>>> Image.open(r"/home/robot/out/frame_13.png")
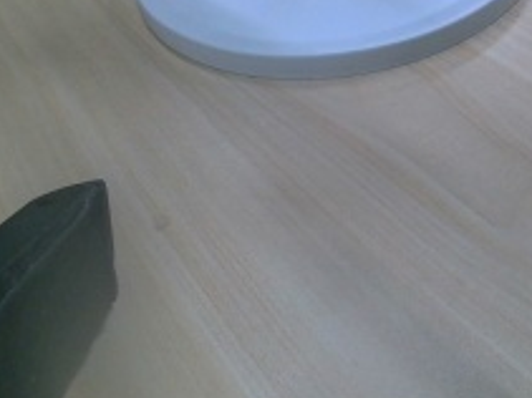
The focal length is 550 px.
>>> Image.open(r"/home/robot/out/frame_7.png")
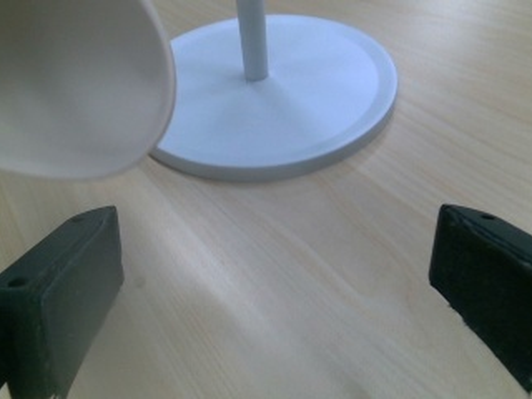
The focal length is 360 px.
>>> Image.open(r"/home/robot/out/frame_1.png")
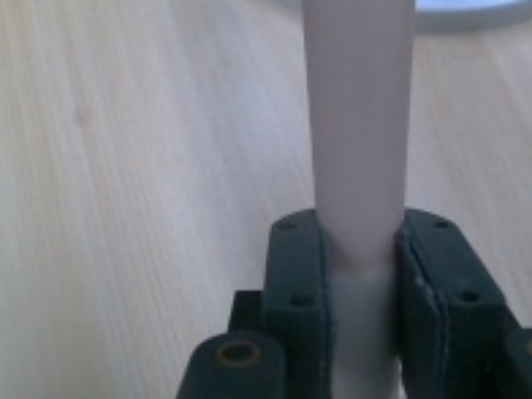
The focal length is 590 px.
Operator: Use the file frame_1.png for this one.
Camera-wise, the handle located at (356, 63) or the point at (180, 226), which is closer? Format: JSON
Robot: {"value": "handle located at (356, 63)"}
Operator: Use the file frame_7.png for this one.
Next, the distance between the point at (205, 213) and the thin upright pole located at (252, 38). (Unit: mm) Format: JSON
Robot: {"value_mm": 131}
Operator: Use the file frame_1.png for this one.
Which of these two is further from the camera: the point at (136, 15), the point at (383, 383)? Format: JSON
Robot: {"value": "point at (136, 15)"}
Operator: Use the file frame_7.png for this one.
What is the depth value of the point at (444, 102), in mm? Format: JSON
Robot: {"value_mm": 264}
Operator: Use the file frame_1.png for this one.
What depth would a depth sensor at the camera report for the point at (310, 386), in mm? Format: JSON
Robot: {"value_mm": 75}
